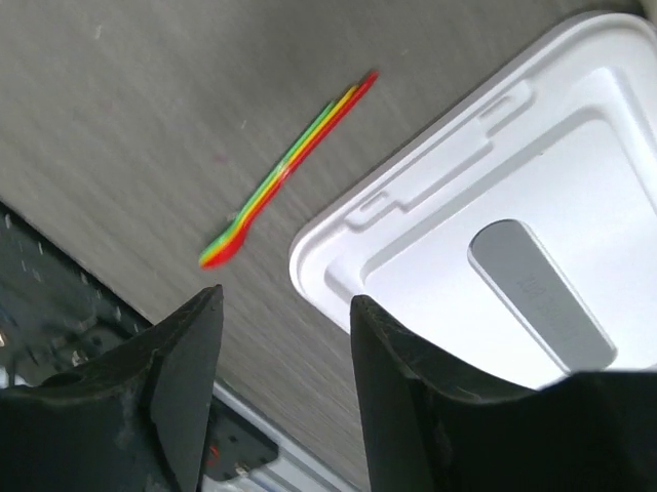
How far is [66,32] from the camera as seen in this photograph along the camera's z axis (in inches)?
7.44

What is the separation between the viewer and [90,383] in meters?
0.065

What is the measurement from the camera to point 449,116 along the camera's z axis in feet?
0.749

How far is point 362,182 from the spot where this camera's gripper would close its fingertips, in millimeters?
114

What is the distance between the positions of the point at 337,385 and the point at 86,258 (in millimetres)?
202

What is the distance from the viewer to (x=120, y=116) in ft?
0.697

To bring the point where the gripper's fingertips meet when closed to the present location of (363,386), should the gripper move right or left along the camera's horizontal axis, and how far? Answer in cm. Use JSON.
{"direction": "right", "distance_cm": 2.4}

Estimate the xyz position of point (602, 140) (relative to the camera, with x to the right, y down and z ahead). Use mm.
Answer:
(137, -53, 233)

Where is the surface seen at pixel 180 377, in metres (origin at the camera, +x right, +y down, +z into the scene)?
(-0.030, 0.027, 0.088)

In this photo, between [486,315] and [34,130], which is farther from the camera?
[486,315]

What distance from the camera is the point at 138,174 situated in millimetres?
230

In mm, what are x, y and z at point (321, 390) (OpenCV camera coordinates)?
(-6, 112, 344)

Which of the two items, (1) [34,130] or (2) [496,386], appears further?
(1) [34,130]

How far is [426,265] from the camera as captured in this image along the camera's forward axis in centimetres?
26.8

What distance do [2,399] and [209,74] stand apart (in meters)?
0.195

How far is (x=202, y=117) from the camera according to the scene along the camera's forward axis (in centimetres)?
21.7

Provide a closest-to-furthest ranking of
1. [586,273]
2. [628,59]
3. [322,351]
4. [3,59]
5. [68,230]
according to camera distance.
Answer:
[3,59] → [628,59] → [68,230] → [586,273] → [322,351]

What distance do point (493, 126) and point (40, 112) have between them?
223 millimetres

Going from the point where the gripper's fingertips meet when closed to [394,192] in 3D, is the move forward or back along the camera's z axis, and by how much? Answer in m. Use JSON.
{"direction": "forward", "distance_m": 0.091}

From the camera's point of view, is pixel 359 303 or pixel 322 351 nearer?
pixel 359 303

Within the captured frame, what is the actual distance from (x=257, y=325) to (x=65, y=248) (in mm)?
129

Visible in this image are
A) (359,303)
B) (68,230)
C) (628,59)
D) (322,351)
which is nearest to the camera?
(359,303)

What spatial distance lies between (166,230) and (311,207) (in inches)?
3.34

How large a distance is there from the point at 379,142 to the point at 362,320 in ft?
0.461

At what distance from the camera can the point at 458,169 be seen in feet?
0.770

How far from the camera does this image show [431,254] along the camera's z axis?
26.3 centimetres

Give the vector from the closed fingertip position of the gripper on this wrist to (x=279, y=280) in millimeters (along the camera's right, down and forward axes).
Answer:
(-16, 4, 131)
